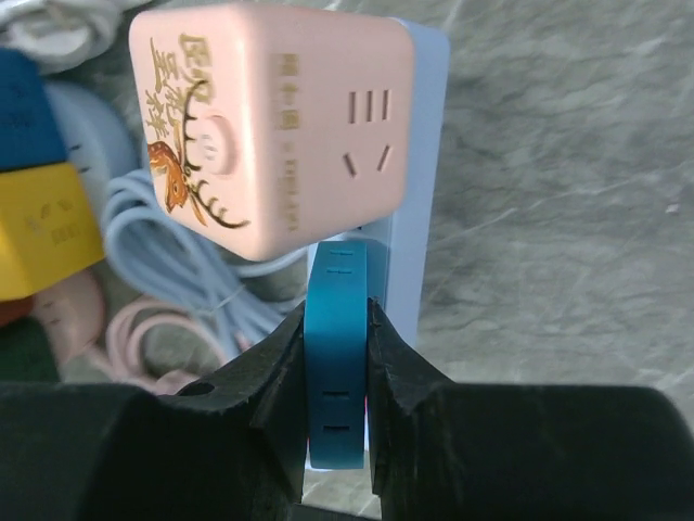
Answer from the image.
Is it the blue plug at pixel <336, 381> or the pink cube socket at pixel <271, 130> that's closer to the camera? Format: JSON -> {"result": "pink cube socket"}
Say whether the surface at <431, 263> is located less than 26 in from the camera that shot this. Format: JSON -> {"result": true}
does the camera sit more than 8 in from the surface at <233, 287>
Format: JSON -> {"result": true}
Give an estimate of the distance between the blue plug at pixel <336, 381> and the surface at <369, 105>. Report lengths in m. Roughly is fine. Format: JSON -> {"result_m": 0.07}
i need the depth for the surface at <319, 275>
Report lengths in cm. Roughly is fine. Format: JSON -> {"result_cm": 13}
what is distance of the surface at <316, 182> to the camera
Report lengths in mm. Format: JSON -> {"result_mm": 104}
